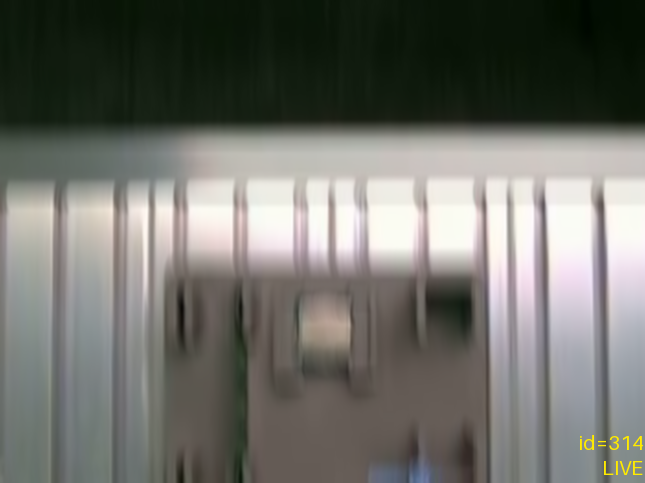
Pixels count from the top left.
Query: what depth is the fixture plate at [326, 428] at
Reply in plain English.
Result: Its depth is about 46.6 cm.
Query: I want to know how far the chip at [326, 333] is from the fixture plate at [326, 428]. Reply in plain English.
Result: Around 6.2 cm, point to point.
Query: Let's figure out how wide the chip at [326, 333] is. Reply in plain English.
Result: Probably around 3.5 cm.
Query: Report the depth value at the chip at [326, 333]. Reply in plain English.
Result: About 45.7 cm.
